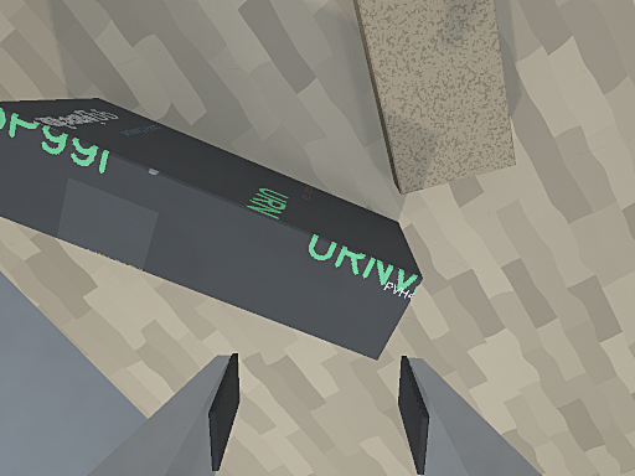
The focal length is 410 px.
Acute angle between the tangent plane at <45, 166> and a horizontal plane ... 0 degrees
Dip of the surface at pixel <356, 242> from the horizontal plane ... 90 degrees
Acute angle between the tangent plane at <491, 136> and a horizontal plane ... 0 degrees
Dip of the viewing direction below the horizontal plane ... 70 degrees
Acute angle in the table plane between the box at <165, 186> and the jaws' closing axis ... 22 degrees
